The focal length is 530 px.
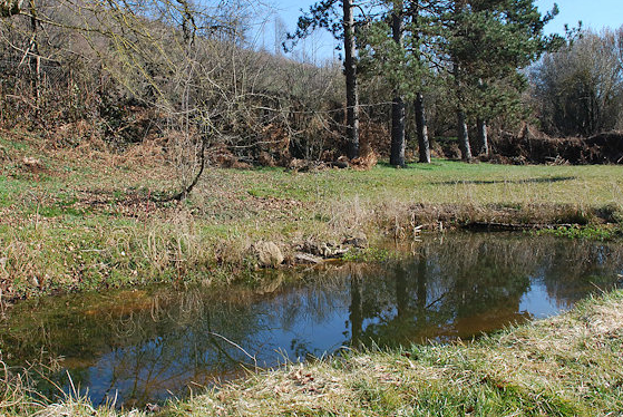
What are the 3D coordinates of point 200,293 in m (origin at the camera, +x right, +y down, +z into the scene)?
(-1.57, 1.19, 7.34)

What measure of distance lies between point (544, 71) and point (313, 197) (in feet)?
97.9

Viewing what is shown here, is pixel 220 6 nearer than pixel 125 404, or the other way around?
pixel 125 404

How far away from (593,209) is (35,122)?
1464cm

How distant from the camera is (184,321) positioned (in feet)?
20.9

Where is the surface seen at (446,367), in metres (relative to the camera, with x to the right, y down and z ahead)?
(0.94, 1.12, 3.81)

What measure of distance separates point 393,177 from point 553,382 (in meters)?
13.2

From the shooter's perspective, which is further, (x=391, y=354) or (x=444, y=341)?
(x=444, y=341)

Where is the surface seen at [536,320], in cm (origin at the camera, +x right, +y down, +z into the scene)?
(233, 116, 567)

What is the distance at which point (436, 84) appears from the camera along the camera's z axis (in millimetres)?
18024

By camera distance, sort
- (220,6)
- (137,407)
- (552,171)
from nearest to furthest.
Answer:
(137,407) < (220,6) < (552,171)

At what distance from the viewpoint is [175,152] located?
9997 mm

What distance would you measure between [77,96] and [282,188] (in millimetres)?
7525

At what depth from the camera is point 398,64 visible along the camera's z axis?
1697 centimetres

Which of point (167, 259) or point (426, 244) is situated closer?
point (167, 259)

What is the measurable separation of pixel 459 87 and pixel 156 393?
679 inches

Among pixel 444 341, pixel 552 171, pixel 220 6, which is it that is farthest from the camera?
pixel 552 171

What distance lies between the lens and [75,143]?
15043 mm

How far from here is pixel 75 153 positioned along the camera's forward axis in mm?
14231

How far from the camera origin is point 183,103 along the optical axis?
9.33 meters

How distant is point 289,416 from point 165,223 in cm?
597

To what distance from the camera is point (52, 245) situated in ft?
24.1

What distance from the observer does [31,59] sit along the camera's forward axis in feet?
50.3
